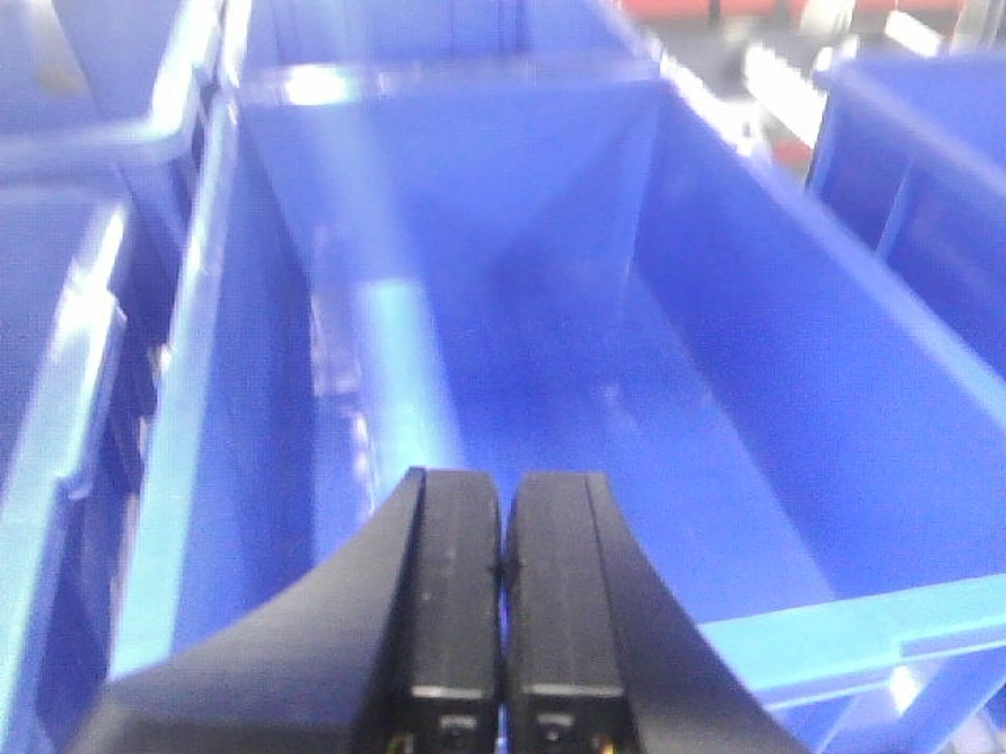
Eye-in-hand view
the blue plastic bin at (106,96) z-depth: 73.3 cm
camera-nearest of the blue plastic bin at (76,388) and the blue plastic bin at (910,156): The blue plastic bin at (76,388)
